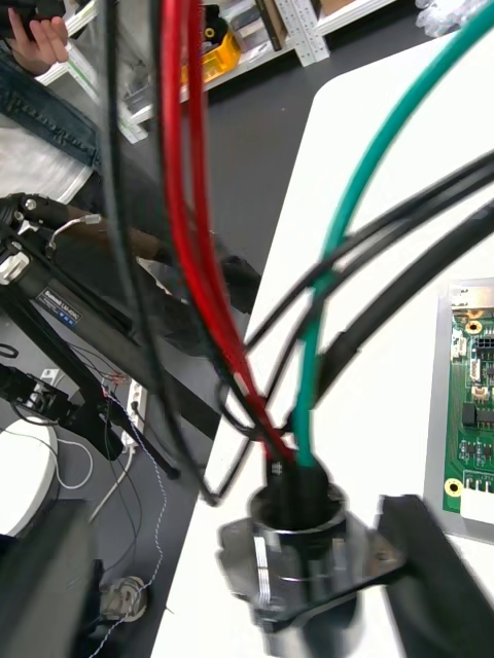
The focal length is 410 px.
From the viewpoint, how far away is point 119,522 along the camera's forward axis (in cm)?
142.8

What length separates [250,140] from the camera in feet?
7.302

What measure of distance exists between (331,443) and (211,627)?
21.3 cm

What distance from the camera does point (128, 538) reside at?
1.377 m

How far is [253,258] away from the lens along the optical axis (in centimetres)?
172.0

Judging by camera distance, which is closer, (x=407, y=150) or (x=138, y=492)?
(x=407, y=150)

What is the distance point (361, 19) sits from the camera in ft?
7.297

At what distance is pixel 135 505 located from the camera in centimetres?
142.9

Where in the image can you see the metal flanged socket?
(298, 550)

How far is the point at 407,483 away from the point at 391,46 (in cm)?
226.5

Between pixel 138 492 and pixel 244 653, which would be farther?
pixel 138 492

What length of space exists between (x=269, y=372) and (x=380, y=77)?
566 millimetres

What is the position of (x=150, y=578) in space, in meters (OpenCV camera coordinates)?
(-0.291, 0.790, 1.255)

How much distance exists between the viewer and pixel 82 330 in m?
0.536

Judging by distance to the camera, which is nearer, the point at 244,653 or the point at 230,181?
the point at 244,653

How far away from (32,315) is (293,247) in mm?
411

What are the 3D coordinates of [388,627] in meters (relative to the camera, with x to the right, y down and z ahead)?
(0.116, 0.240, 0.318)

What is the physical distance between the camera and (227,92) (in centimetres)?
269.7
